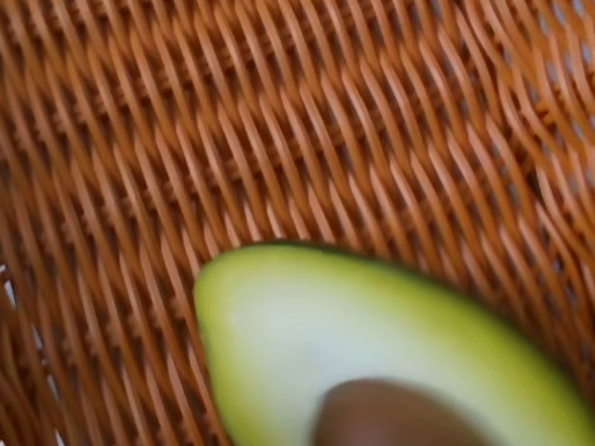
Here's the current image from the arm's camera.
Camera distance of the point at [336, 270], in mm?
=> 151 mm
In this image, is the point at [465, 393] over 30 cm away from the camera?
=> no
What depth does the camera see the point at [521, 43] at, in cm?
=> 18 cm
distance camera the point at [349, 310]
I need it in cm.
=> 15 cm
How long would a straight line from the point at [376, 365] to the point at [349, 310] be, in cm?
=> 1 cm
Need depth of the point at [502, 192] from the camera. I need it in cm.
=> 19 cm
